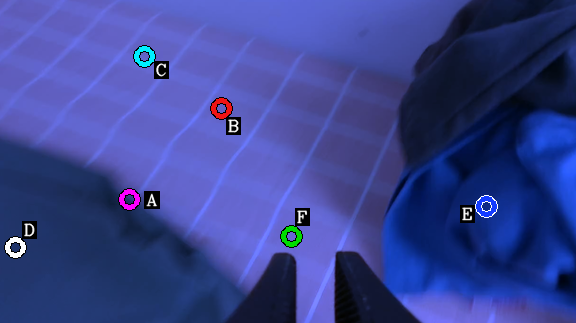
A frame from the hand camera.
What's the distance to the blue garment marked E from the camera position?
Roughly 201 millimeters from the viewpoint.
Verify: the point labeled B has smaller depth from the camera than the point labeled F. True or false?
false
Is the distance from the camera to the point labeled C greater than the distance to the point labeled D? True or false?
true
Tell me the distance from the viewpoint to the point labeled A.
291 millimeters or so.
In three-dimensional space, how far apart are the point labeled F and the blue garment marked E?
Straight line: 120 millimeters.
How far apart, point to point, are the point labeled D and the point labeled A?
71 millimeters
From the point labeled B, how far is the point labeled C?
I'd say 91 millimeters.
